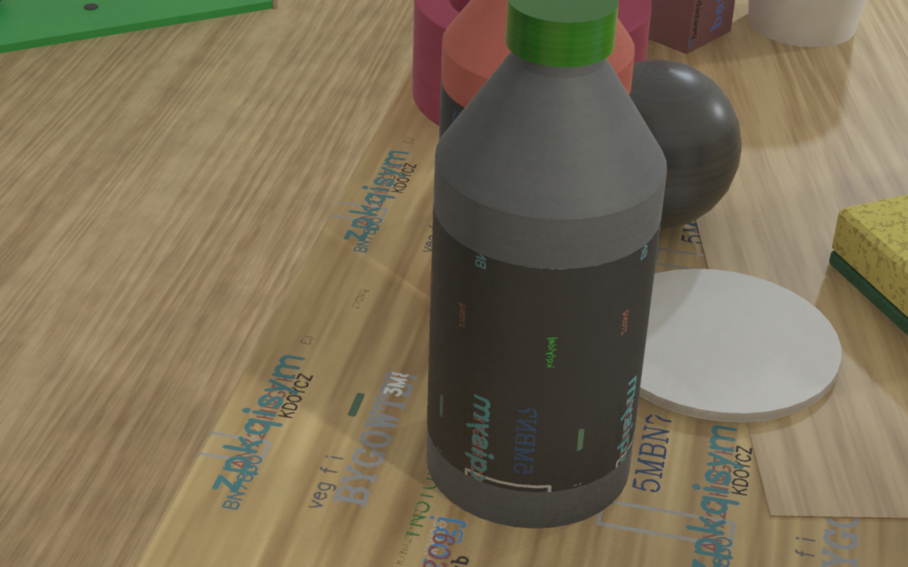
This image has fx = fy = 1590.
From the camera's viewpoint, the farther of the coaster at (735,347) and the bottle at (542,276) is the coaster.
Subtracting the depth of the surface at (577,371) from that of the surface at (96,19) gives 203.7 centimetres.
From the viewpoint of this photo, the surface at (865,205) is 60.9 centimetres away.
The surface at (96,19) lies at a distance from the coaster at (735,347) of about 208.6 centimetres.
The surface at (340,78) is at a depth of 238.8 centimetres.
